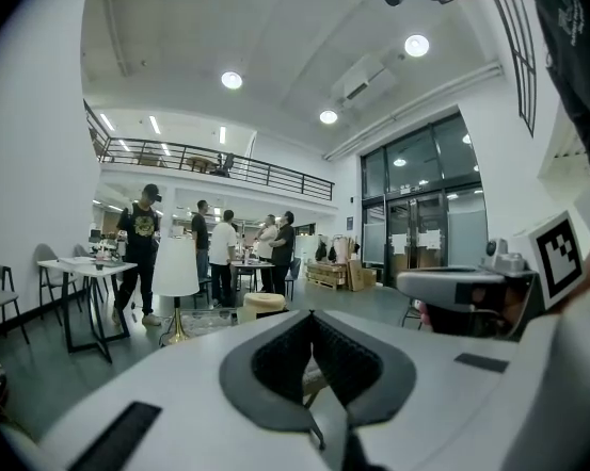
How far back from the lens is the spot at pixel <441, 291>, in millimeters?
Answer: I'd estimate 110 millimeters.
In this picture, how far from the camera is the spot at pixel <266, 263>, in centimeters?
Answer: 259.7 centimeters or so.
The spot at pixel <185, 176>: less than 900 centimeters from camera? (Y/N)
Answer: Y
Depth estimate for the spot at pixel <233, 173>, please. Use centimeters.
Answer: Around 446.4 centimeters.
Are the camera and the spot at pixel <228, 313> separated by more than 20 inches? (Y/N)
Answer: Y
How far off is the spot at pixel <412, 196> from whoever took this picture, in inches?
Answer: It's roughly 140.5 inches from the lens.
